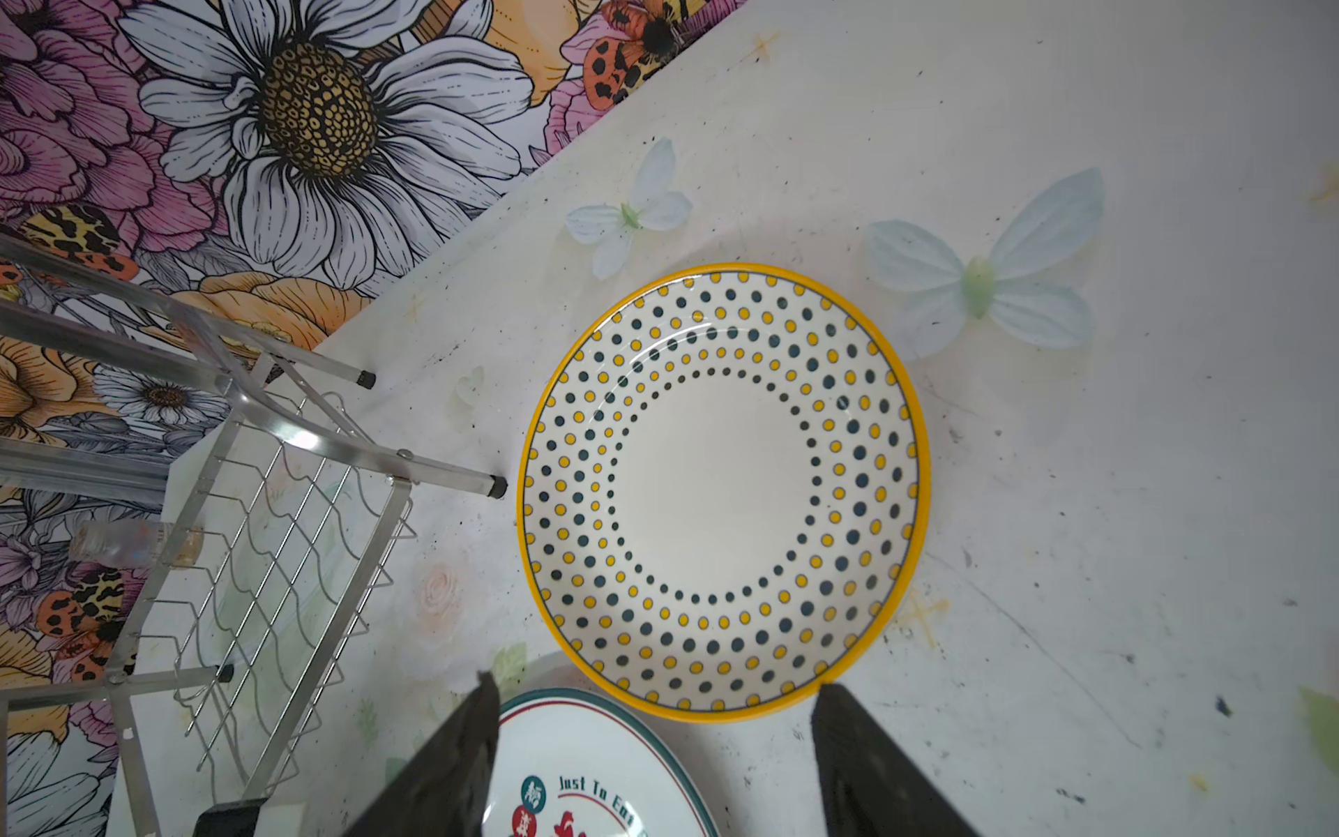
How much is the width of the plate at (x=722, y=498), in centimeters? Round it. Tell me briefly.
Width-wise, the plate at (x=722, y=498) comes in at 21 cm.
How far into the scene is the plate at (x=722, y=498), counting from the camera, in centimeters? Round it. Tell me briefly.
The estimated depth of the plate at (x=722, y=498) from the camera is 26 cm.
